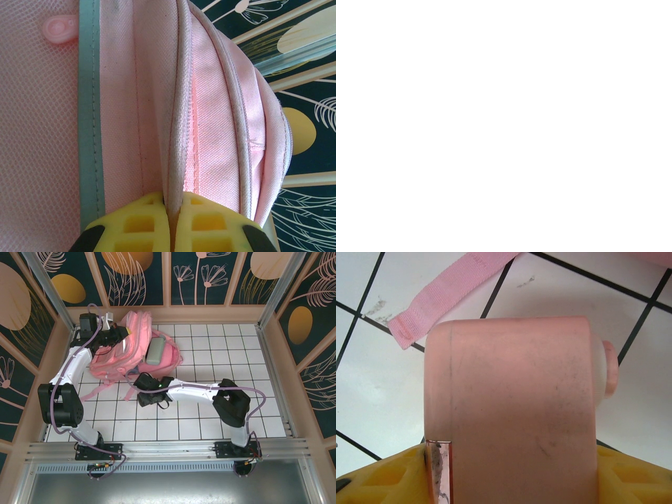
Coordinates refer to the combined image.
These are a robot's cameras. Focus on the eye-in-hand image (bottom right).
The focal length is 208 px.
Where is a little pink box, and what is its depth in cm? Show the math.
Pixel: (514, 393)
Opposite edges: (424, 410), (595, 410)
Size in pixels = 595 - 424 = 171 px
Physical size ≈ 5.8 cm
Depth = focal length · physical size / size in pixels = 208 · 5.8 / 171 = 7.1 cm
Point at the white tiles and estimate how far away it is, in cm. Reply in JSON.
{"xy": [367, 388], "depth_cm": 17.3}
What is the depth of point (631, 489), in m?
0.06
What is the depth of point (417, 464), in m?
0.08
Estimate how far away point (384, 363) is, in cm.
16.9
